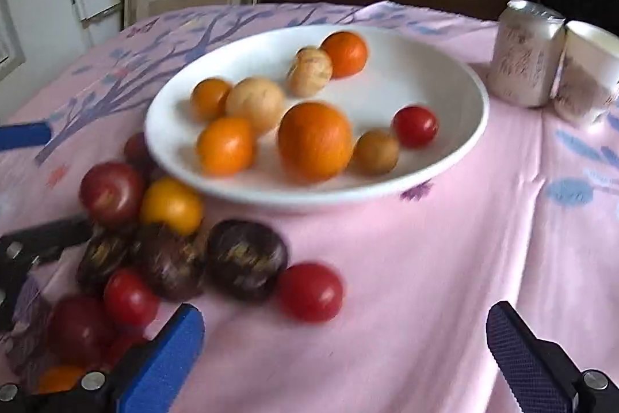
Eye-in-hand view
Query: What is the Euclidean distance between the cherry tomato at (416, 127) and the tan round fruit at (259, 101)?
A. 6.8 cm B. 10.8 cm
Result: B
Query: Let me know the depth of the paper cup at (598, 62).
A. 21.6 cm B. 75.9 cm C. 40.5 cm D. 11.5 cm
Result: A
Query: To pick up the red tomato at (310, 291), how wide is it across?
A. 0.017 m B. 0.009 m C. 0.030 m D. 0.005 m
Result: C
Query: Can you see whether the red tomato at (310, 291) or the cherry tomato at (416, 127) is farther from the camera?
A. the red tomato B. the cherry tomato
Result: B
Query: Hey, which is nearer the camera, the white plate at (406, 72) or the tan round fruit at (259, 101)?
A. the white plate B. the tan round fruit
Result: B
